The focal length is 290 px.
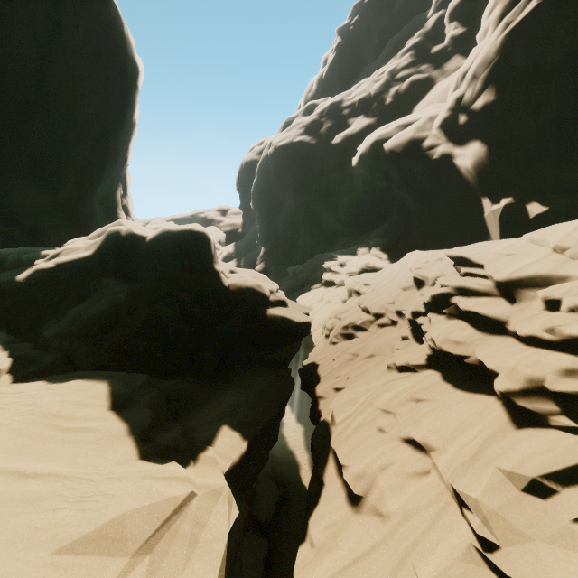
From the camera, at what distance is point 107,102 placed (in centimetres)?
2112

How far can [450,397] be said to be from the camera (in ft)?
23.6

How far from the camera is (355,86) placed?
50219 millimetres

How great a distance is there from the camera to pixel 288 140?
5028 centimetres

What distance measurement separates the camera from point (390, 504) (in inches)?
232

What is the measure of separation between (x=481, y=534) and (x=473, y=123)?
93.2 ft

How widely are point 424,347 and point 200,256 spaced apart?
26.0ft

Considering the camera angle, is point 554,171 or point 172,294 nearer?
point 172,294

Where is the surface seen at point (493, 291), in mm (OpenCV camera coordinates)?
(6121, 68, 8648)

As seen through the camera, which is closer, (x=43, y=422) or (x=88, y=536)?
(x=88, y=536)

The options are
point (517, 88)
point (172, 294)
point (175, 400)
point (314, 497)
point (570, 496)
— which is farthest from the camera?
point (517, 88)

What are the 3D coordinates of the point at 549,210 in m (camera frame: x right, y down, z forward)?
(15.41, -4.62, 17.09)

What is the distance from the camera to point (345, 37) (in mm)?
62031

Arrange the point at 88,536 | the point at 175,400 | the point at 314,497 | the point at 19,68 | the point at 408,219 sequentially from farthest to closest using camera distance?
the point at 408,219
the point at 19,68
the point at 175,400
the point at 314,497
the point at 88,536

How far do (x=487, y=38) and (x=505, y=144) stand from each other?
935 centimetres

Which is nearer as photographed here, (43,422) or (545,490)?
(545,490)

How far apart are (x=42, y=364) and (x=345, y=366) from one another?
37.7 ft

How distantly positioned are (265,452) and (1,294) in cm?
1073

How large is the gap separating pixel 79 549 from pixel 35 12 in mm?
25566

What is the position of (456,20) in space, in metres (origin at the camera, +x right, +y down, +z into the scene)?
(21.16, -33.93, 36.50)

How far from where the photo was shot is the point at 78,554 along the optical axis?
363 cm

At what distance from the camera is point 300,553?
6.46 meters

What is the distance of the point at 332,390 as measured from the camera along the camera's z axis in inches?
486
